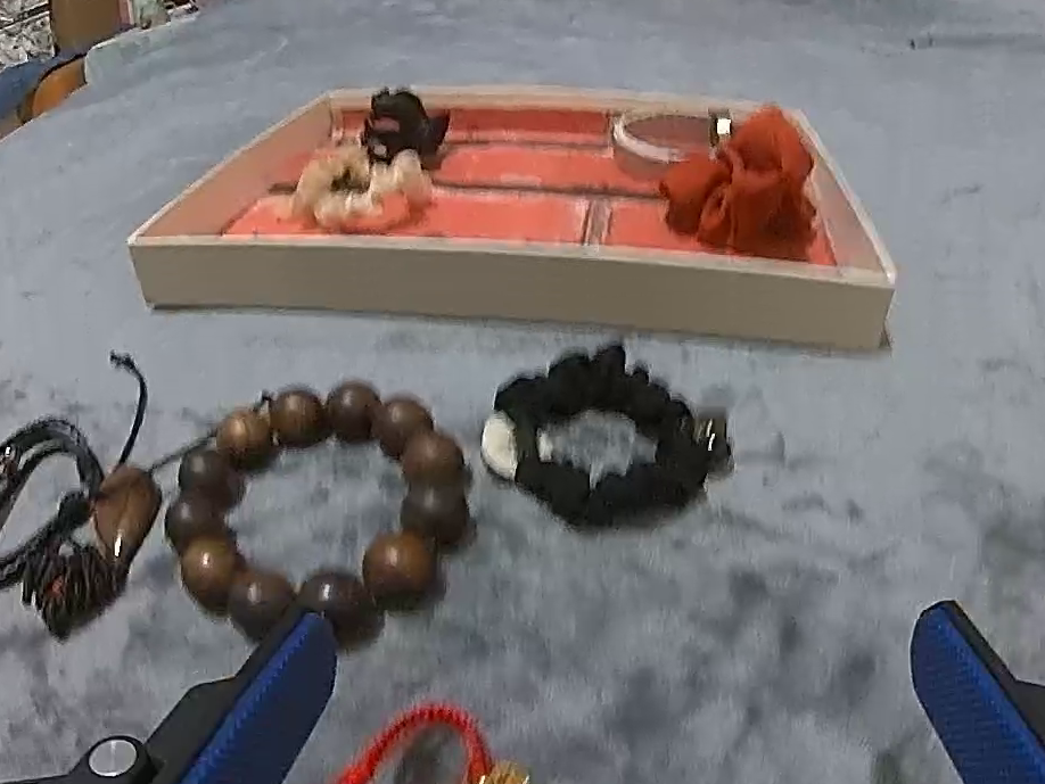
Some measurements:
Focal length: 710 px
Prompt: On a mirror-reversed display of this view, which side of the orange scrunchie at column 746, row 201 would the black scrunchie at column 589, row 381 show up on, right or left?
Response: right

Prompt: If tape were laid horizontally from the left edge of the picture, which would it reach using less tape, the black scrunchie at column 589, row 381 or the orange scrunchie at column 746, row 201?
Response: the black scrunchie

